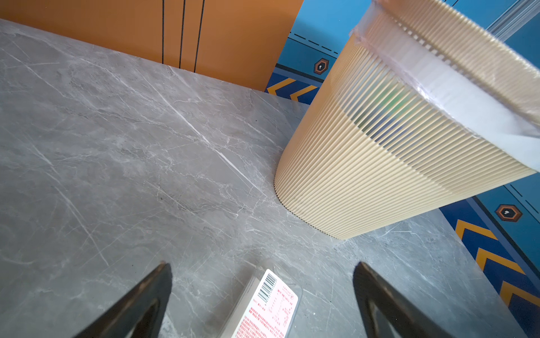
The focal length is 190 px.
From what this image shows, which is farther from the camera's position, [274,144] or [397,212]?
[274,144]

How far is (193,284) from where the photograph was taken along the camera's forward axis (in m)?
0.239

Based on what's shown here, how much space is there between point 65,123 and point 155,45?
248 millimetres

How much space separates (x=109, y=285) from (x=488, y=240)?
899 mm

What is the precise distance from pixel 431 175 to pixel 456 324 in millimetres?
380

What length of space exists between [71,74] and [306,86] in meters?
0.550

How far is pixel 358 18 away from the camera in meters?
0.471

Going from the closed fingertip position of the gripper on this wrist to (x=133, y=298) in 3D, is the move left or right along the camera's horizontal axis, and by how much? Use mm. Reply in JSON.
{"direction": "left", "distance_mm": 48}

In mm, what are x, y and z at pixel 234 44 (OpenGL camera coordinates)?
(-69, 276, -459)

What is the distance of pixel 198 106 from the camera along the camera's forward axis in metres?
0.416

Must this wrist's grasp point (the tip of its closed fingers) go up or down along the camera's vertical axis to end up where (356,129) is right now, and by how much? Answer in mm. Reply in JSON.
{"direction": "up", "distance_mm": 89}

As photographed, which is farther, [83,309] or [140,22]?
[140,22]

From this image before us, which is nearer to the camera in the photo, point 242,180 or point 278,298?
point 278,298

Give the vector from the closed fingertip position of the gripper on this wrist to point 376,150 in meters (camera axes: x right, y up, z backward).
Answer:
(0.127, 0.067, -0.116)

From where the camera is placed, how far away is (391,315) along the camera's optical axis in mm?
71

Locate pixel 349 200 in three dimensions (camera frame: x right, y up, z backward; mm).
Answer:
(126, -48, -278)

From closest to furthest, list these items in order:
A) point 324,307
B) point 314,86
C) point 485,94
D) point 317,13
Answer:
1. point 485,94
2. point 324,307
3. point 317,13
4. point 314,86

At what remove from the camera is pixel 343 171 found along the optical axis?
249mm

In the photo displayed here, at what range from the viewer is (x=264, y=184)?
372 millimetres

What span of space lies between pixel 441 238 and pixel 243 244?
0.566 m

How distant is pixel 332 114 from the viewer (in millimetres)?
234

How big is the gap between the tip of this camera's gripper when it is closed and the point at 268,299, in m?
0.159

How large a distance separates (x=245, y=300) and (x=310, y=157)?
0.192 metres

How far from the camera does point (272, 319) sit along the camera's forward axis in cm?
21.1

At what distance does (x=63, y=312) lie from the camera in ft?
0.606

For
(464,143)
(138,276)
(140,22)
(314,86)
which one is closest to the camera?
(464,143)

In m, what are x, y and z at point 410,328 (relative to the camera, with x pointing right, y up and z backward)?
(0.048, -0.050, -0.062)
